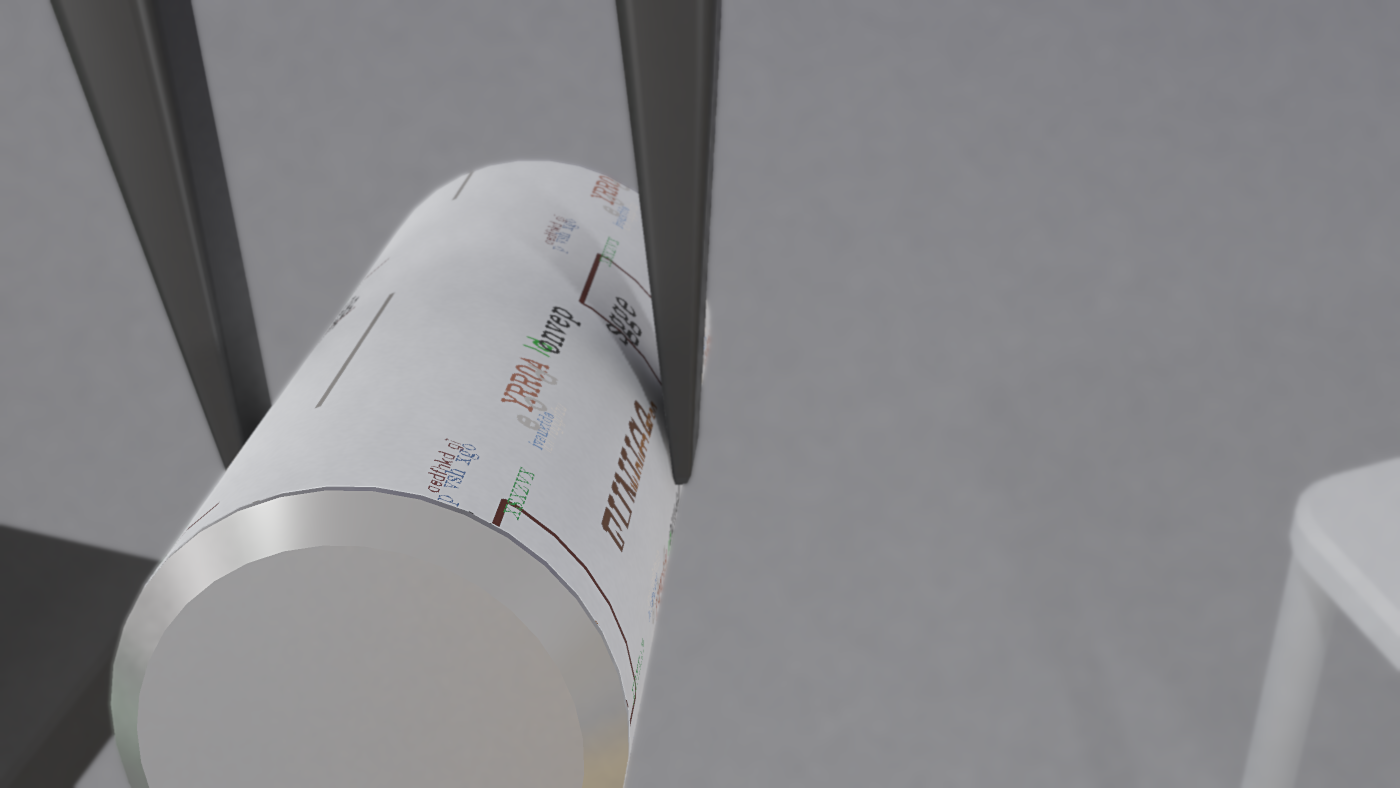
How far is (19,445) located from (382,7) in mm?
903

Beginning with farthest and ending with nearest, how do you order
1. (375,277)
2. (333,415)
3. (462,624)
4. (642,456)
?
(375,277), (642,456), (333,415), (462,624)

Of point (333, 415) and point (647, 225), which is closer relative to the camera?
point (333, 415)

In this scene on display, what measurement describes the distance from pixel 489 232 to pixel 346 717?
94mm

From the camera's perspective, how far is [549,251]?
281mm

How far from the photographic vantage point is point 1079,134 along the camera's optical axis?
2346 mm

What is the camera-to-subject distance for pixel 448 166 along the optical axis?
2.29 meters

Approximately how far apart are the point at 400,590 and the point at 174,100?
0.08m

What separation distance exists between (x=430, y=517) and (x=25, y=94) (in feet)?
7.78

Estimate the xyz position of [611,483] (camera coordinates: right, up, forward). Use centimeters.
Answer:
(-1.0, -1.0, 23.4)

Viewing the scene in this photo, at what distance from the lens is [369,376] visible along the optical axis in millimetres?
235

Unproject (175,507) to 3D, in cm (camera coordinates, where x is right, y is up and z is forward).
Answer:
(-45.4, -9.8, 182.8)

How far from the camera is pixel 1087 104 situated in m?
2.40

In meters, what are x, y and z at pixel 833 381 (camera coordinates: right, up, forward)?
(0.125, 0.012, 1.974)

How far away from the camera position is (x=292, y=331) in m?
2.04

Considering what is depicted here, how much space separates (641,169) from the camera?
248 mm

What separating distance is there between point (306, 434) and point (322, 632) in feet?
0.08

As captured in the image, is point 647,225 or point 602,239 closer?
point 647,225

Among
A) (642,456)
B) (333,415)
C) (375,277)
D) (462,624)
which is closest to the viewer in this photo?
(462,624)

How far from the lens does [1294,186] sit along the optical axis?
2256 mm

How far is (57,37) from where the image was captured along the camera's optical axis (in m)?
2.54

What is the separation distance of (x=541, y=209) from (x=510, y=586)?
0.10 metres
